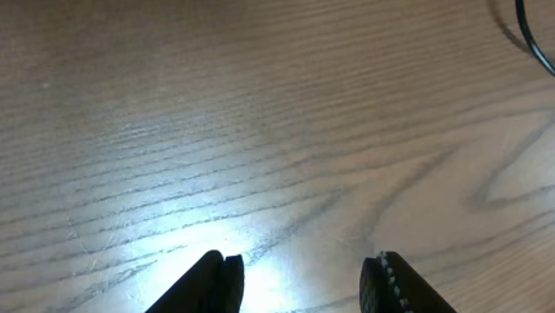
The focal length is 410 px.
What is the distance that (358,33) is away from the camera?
23.1 cm

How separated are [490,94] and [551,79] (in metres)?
0.061

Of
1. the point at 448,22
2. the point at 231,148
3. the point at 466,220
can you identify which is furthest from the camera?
the point at 466,220

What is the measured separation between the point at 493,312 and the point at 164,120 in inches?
11.19

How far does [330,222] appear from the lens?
0.251 meters

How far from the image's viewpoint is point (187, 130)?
212 millimetres

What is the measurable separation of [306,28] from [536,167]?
0.212 meters

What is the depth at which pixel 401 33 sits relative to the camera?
0.788 ft

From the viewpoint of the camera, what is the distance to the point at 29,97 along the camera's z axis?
0.187 meters

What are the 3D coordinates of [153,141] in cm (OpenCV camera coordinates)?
(-6.1, -0.8, 20.8)

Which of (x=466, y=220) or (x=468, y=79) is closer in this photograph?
(x=468, y=79)

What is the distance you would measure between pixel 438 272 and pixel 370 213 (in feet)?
0.255

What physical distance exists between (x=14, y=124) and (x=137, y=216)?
6.9 centimetres

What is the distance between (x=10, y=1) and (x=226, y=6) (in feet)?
0.304

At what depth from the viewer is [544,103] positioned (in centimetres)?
29.0

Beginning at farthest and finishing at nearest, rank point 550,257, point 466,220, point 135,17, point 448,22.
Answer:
point 550,257 > point 466,220 > point 448,22 > point 135,17

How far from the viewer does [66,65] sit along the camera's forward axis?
0.189 metres

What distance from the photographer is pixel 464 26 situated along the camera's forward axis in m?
0.253

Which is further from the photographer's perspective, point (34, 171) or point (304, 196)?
point (304, 196)

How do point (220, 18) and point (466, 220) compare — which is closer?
point (220, 18)

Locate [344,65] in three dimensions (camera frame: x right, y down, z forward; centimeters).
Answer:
(3.9, -5.2, 23.2)

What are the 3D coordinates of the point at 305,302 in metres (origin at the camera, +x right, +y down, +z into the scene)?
(0.018, 0.088, 0.257)

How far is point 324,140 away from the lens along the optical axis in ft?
0.782
